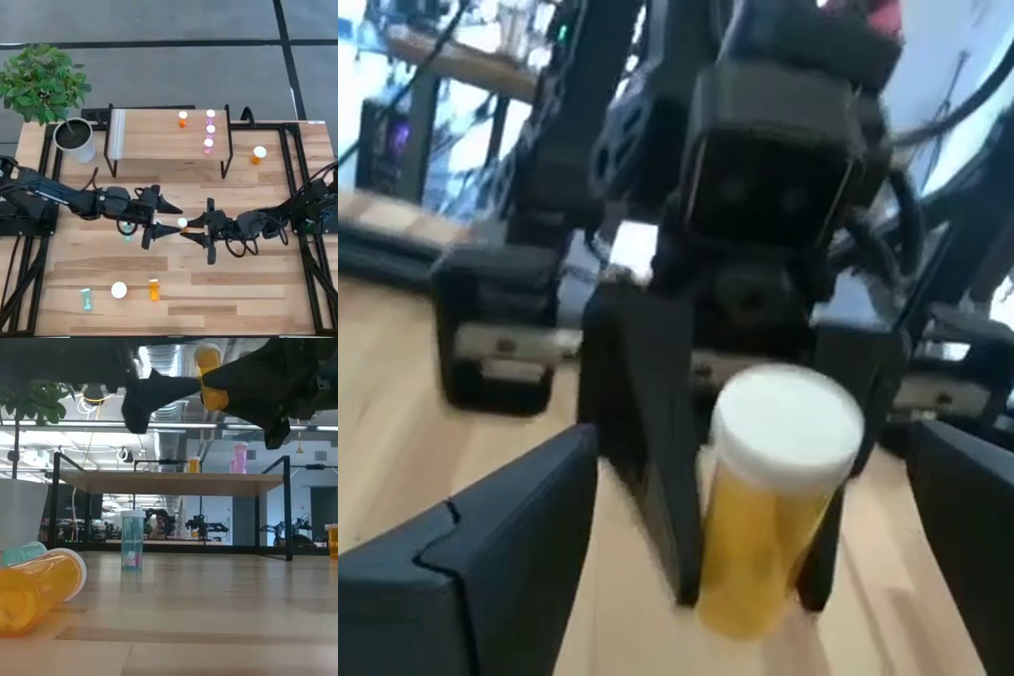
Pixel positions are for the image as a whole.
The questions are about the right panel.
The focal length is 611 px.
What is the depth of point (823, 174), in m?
0.170
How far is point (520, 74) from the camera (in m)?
1.626
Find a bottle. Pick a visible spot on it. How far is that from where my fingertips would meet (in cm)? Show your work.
Where the fingertips would meet: pixel (753, 450), depth ≈ 11.0 cm
Bottle: pixel (770, 493), depth ≈ 10.1 cm
Ahead = object depth − fingertip depth = 10.1 − 11.0 = -0.9 cm
Right of the fingertips ≈ 0.2 cm
Down from the fingertips ≈ 0.6 cm
Total distance = √(ahead² + right² + down²) = √((-0.9)² + 0.2² + 0.6²) = 1.1 cm
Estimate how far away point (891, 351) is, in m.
0.172
